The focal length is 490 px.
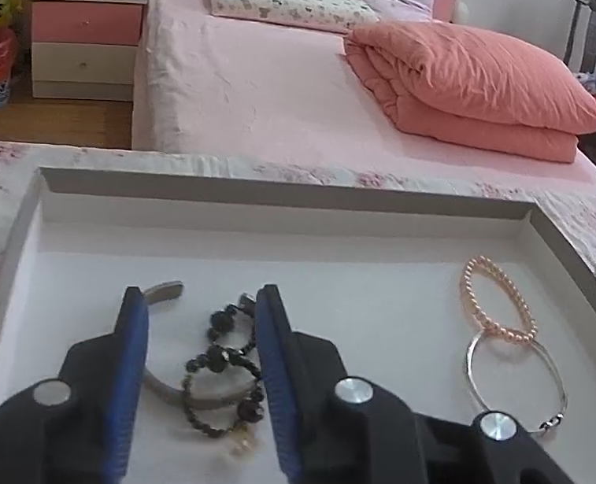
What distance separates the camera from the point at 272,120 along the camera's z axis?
1061 mm

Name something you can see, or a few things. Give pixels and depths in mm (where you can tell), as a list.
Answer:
- folded pink quilt [472,87]: 1101 mm
- black bead bracelet [220,371]
- white tray [283,193]: 261 mm
- silver cuff [163,294]: 211 mm

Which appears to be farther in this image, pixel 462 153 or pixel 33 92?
pixel 33 92

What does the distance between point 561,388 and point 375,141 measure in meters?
0.928

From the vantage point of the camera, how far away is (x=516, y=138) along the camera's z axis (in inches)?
47.95

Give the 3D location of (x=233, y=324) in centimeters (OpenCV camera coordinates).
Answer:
(-2.7, 3.6, 20.7)

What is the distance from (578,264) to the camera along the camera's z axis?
285 mm

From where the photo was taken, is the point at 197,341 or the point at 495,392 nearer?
the point at 197,341

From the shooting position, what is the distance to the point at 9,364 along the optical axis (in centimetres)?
16.1

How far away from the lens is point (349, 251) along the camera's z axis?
277mm

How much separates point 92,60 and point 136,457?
183.1 centimetres

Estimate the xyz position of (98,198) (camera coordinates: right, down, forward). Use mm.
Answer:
(-100, -21, 229)

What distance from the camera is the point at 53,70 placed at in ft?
5.333

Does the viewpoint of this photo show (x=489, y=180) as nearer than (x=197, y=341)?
No

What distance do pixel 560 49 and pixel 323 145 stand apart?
8.419 feet

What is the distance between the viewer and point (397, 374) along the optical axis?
0.221 m

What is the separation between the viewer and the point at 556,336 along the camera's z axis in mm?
269

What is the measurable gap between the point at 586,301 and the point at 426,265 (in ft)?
0.380
